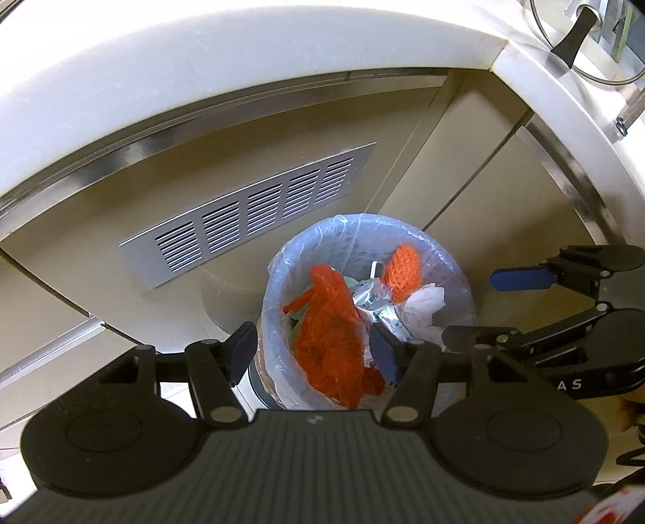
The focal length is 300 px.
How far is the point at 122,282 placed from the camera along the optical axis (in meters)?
0.199

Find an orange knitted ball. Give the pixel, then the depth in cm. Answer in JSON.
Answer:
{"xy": [405, 274], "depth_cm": 34.4}

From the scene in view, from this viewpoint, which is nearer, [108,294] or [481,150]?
[108,294]

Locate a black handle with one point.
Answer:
(572,36)

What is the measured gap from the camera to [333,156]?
0.236 metres

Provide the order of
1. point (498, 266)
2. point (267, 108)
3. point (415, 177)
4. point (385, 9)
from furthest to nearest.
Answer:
1. point (415, 177)
2. point (498, 266)
3. point (267, 108)
4. point (385, 9)

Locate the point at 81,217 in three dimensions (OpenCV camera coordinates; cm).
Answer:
(-12.6, -2.0, 12.6)

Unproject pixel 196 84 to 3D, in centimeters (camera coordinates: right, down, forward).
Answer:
(-4.1, -5.9, 8.7)

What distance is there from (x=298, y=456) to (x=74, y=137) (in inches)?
4.29

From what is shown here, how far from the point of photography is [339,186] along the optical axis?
28.9 cm

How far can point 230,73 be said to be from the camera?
91 millimetres

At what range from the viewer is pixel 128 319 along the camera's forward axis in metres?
0.250

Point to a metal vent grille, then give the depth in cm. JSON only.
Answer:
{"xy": [250, 213], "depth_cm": 23.7}

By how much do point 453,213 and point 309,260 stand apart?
0.181 metres

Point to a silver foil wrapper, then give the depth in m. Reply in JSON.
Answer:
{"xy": [383, 310], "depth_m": 0.329}

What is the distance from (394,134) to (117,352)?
388 millimetres

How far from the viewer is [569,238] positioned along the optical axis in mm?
216

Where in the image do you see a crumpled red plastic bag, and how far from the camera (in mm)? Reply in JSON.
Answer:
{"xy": [331, 334], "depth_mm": 296}

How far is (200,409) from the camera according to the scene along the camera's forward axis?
63 millimetres

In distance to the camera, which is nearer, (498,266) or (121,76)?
(121,76)

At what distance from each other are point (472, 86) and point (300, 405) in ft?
1.137

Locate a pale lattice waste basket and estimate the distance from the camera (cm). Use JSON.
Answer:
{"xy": [440, 265], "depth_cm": 34.8}

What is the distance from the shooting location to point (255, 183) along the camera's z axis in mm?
207
